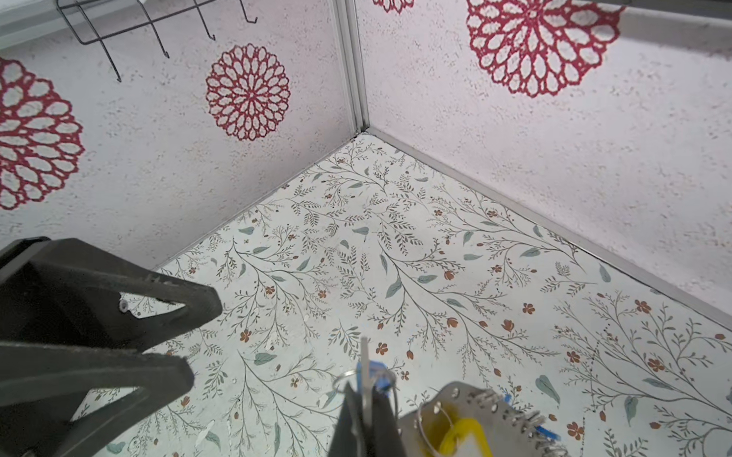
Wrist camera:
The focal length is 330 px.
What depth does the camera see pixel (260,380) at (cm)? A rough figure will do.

45 centimeters.

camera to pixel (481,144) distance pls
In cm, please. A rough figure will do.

61 centimeters.

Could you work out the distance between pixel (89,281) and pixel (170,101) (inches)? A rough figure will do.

20 inches.

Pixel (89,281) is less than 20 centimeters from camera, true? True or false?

True.

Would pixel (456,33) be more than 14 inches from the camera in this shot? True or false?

True.

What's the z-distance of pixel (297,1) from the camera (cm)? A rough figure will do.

62 centimeters.

